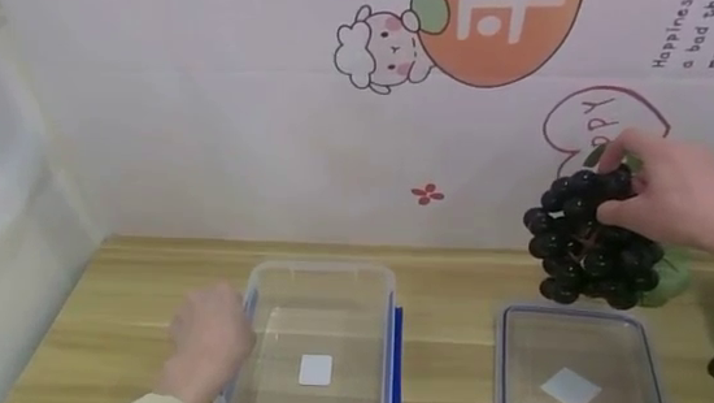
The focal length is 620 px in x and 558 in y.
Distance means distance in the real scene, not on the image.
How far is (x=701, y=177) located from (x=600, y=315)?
0.876 ft

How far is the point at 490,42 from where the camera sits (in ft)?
1.817

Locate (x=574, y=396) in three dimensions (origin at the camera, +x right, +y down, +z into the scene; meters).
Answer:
(0.197, 0.196, 0.549)

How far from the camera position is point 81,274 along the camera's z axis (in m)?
0.700

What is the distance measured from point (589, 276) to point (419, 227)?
276 millimetres

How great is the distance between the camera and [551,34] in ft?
1.792

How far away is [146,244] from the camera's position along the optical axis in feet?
2.474

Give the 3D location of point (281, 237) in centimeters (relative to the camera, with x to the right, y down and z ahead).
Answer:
(-9.3, 5.0, 75.5)

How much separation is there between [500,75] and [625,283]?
0.231 m

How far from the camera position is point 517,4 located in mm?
532

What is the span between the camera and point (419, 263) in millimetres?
736

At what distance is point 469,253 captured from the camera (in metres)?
0.736

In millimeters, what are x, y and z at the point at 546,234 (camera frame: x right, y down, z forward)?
(149, 31, 501)

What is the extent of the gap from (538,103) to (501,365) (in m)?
0.268

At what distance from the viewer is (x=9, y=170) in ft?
1.971

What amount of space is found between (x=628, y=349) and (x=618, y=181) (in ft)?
0.723

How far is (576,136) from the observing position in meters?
0.614
